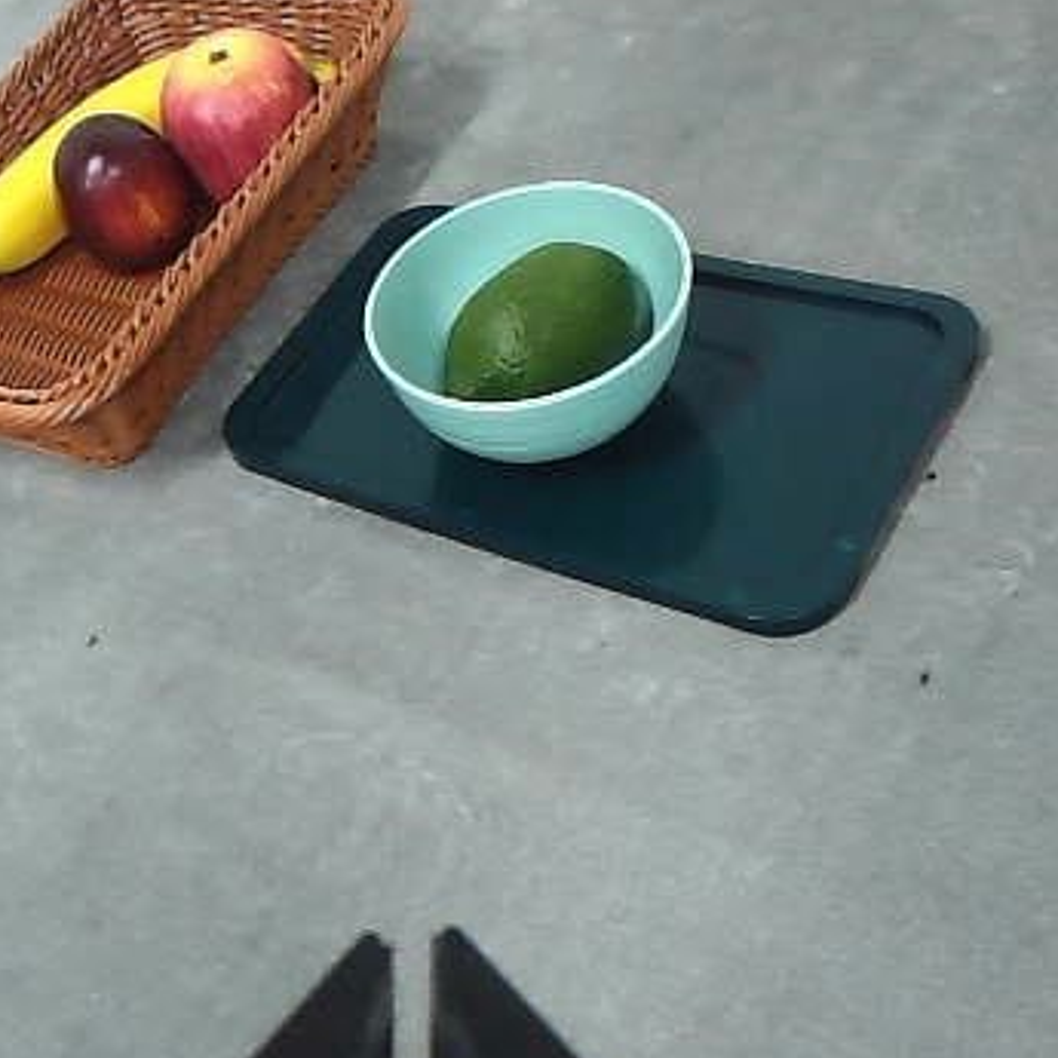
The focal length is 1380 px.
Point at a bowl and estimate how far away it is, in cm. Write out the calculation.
Location: (424, 283)
Endpoints: (407, 406), (677, 226)
Size in pixels = sqrt((677 - 407)^2 + (406 - 226)^2) = 324 px
True size: about 11.8 cm
Distance = focal length * true size / size in pixels = 1380 * 11.8 / 324 = 50.3 cm
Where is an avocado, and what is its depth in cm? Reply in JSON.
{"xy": [568, 311], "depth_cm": 49.0}
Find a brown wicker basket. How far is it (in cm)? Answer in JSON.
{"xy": [96, 375], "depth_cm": 53.1}
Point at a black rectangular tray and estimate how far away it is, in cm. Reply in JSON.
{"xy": [743, 504], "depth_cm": 48.7}
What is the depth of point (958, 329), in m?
0.51
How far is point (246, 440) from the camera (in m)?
0.57
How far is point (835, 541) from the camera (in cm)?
46.8
